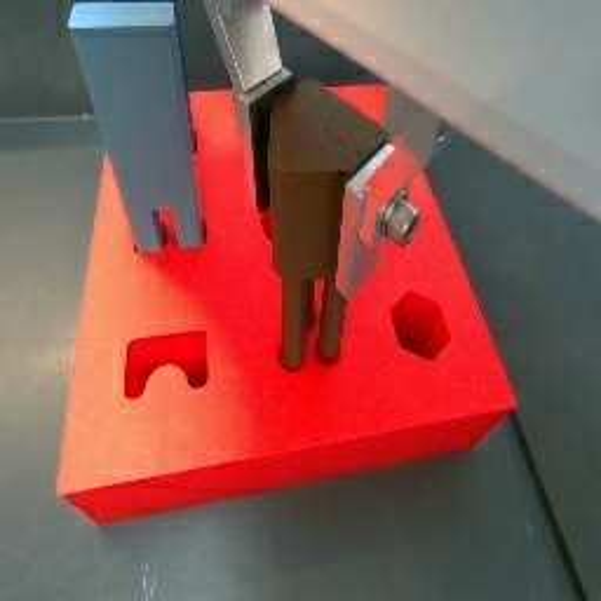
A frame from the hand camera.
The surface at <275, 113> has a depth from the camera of 14cm.
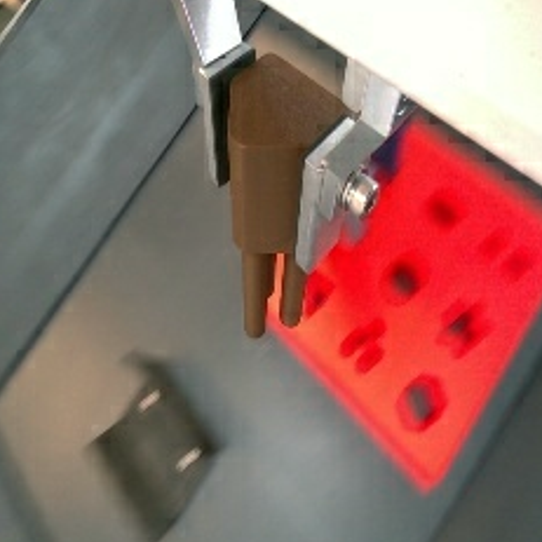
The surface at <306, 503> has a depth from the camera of 40cm.
